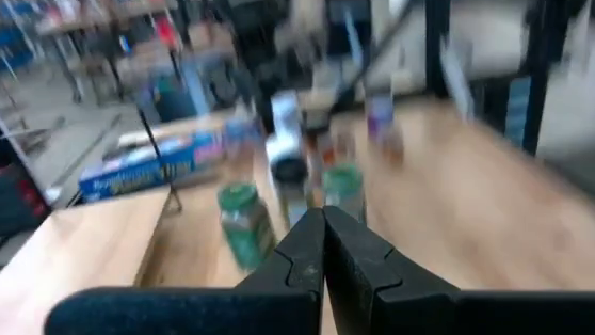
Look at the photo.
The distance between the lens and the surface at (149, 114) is 8 ft.
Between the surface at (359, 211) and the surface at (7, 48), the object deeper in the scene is the surface at (7, 48).
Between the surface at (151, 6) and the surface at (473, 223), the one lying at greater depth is the surface at (151, 6).
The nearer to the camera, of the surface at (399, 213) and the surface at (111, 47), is the surface at (399, 213).
